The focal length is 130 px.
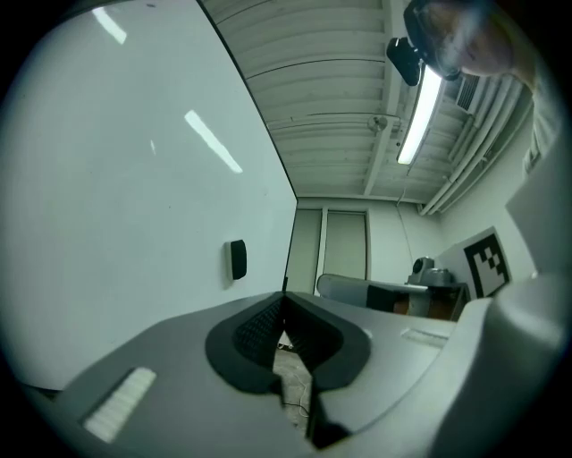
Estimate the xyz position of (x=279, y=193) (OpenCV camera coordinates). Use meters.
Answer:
(-0.031, -0.165, 0.631)

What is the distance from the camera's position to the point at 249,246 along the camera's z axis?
17.03 inches

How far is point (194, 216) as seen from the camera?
0.787 feet

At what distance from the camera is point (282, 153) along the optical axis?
1760 mm

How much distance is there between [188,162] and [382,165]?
7.099 feet

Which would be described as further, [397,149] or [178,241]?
[397,149]

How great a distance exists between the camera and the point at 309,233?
7.158 ft

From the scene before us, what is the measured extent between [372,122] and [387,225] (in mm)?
1539

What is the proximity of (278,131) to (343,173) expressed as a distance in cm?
110.3

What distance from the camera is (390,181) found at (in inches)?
67.87

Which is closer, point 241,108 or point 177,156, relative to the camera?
point 177,156

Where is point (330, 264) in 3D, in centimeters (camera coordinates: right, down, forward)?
(66.8, 54.6, 194.2)

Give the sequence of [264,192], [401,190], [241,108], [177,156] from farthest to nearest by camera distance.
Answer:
[401,190], [264,192], [241,108], [177,156]

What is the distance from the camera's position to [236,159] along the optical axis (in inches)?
13.33

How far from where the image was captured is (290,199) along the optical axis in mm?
781

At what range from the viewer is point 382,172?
1.629 meters

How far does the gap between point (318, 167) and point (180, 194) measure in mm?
1990

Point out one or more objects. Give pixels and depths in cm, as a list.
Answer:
- eraser (239, 259): 34.0 cm
